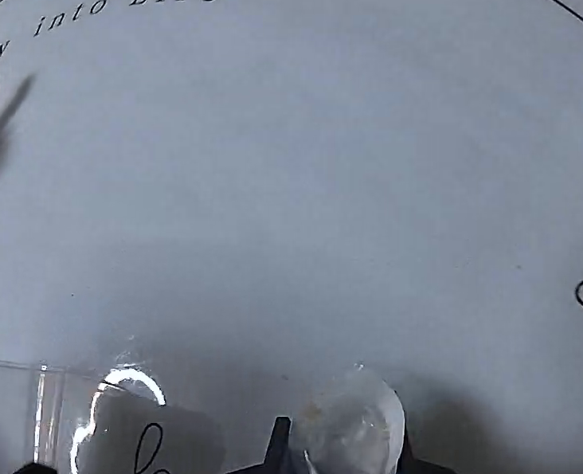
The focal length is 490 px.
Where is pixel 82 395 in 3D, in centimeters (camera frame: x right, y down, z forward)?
(-7.6, 5.4, 15.6)

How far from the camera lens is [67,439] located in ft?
0.496

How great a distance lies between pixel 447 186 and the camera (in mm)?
154

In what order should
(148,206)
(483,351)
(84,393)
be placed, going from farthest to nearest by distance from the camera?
(148,206) > (84,393) > (483,351)

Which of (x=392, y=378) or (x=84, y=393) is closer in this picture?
(x=392, y=378)

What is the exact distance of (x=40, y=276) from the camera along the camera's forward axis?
0.181 metres

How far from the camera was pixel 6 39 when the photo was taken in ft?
0.876

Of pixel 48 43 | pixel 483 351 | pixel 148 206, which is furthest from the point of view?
pixel 48 43

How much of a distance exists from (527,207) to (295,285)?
0.079m

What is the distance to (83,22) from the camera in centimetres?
24.4

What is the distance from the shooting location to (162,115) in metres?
0.196

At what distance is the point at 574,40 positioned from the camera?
16.6 cm

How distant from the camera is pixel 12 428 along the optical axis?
0.158m

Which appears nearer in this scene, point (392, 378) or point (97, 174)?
point (392, 378)

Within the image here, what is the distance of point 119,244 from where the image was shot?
17.6cm

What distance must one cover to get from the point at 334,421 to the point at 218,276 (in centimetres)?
7.1

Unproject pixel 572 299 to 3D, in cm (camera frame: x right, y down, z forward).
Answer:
(8.5, 1.7, 13.0)

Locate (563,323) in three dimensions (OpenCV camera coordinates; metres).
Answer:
(0.081, 0.024, 0.128)

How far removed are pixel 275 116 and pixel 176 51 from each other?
6.9 cm

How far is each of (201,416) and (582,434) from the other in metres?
0.117

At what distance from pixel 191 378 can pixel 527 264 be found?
0.112 m

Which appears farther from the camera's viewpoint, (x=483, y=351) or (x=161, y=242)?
(x=161, y=242)

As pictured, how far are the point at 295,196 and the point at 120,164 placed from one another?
0.256 ft
